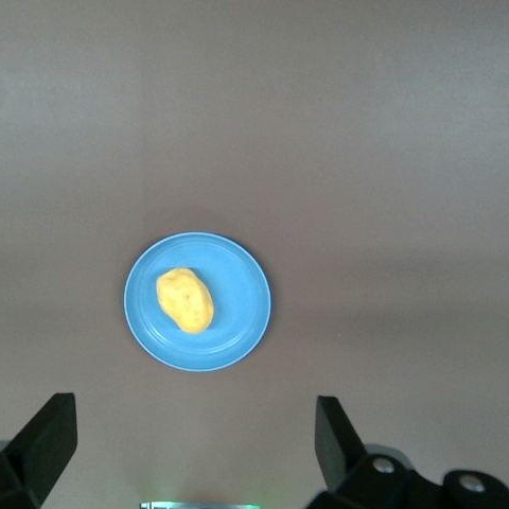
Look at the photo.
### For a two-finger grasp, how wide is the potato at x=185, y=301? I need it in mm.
61 millimeters

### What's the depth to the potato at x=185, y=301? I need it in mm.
517 millimeters

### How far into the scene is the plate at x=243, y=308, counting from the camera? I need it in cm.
56.8 centimeters

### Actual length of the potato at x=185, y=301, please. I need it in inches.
3.4 inches

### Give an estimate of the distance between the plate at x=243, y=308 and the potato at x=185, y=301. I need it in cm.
9.2 centimeters

